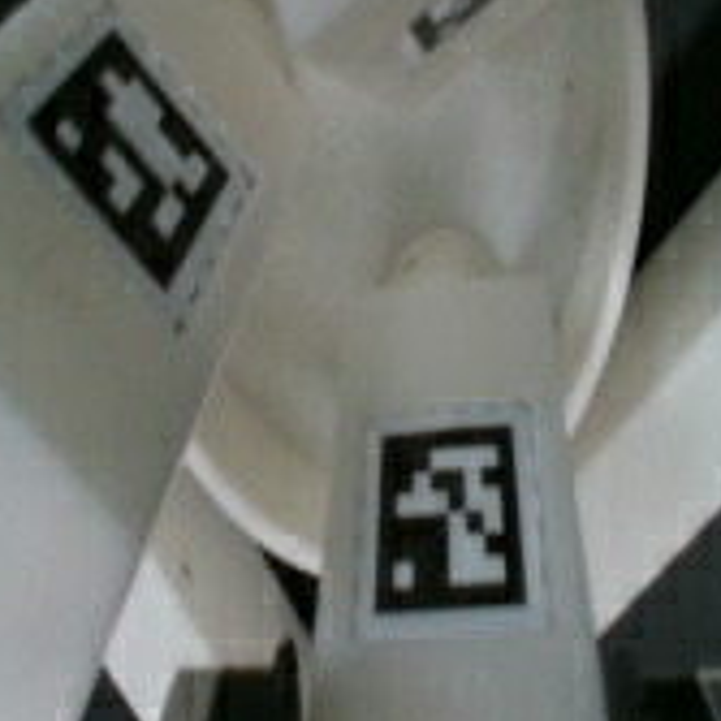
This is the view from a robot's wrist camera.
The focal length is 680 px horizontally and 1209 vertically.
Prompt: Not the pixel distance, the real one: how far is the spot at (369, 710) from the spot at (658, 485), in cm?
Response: 7.9 centimeters.

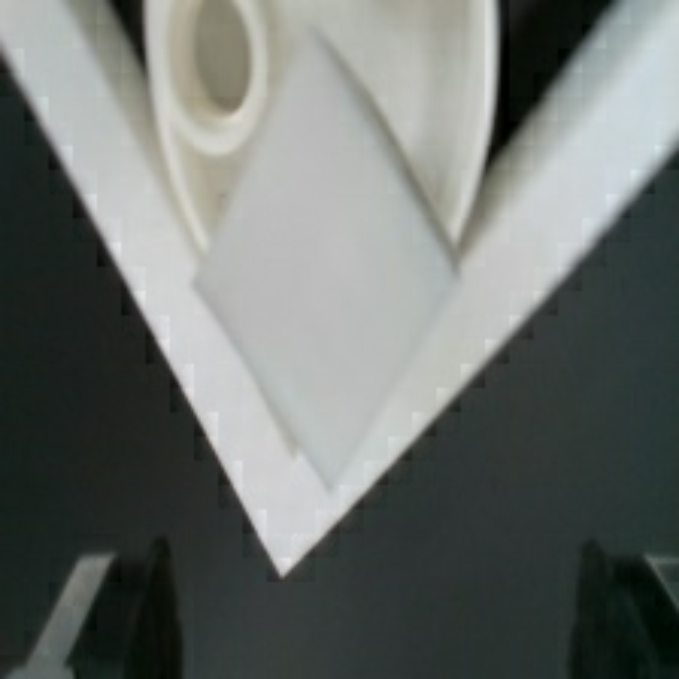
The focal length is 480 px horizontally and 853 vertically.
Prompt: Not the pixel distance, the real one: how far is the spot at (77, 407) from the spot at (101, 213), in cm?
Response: 6.7 centimeters.

